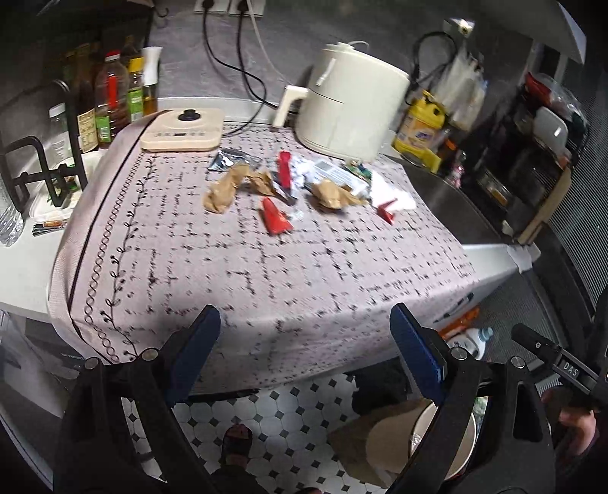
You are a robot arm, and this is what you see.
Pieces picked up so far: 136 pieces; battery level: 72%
Which is closest to the camera between the cream appliance located at column 349, row 118 and the table located at column 266, row 273?

The table.

What's the distance from my viewpoint to the spot at column 186, row 149?

38.3 cm.

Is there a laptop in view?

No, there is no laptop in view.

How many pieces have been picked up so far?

So far, 136 pieces have been picked up.

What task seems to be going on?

Clearing scraps off the table

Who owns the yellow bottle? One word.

Unknown

